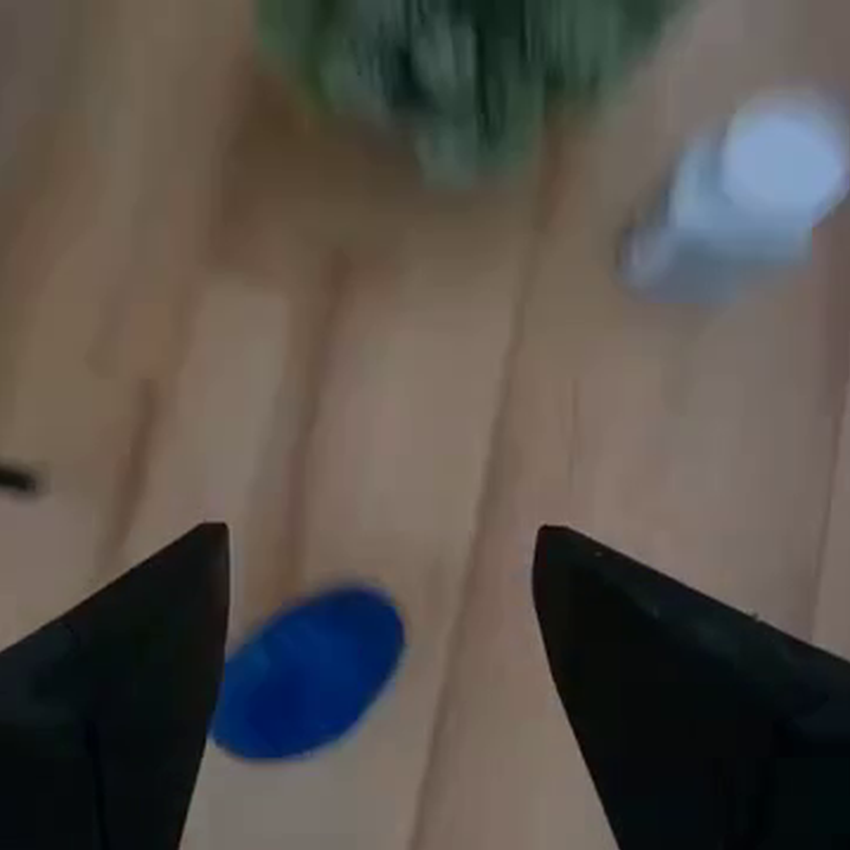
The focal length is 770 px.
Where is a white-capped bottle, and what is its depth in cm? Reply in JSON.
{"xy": [758, 185], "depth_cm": 24.1}
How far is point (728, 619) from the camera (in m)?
0.076
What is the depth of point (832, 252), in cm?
31.9
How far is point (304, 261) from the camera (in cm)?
32.8
